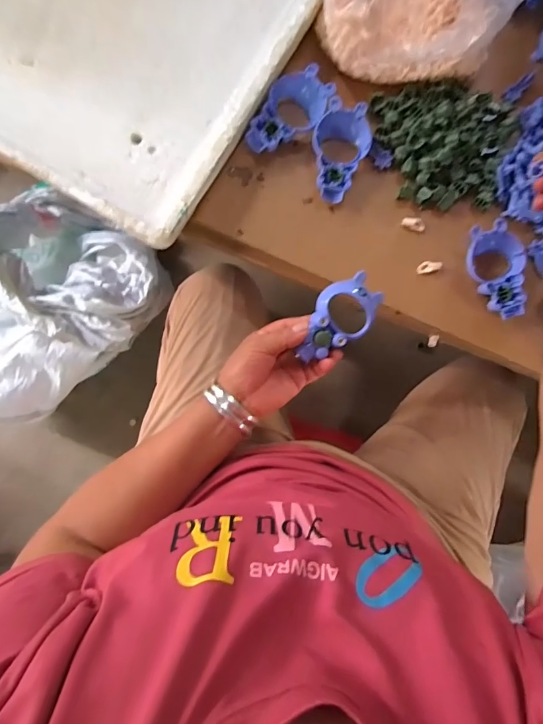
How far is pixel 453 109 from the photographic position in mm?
452

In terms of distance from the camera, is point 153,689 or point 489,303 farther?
point 489,303

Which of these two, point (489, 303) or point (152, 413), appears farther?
point (152, 413)

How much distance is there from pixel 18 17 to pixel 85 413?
650 millimetres

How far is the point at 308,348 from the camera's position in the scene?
402 millimetres

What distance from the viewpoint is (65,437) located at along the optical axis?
32.83 inches

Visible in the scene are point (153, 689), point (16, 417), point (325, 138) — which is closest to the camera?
point (153, 689)

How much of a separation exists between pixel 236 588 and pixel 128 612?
6.0 cm

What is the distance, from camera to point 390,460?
481 millimetres

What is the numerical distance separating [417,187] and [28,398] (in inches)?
26.81

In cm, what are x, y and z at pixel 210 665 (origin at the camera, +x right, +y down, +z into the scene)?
(-2.9, 14.5, 19.3)

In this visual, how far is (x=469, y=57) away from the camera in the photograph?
437 millimetres

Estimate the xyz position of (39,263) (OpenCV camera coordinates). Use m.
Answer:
(-0.488, -0.208, 0.851)

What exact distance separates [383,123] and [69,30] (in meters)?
0.352

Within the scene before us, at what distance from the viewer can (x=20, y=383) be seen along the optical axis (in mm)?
684

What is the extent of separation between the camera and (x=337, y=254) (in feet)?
1.475

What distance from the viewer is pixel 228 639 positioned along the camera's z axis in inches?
8.02

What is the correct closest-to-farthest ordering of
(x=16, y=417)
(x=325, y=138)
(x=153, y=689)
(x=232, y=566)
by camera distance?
(x=153, y=689)
(x=232, y=566)
(x=325, y=138)
(x=16, y=417)

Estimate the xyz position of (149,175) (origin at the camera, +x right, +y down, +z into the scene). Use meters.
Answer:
(-0.128, -0.195, 0.423)

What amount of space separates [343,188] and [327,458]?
11.24 inches

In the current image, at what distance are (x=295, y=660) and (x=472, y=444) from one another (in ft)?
1.212

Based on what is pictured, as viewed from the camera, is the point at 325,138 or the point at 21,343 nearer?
the point at 325,138

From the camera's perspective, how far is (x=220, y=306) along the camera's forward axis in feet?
1.682
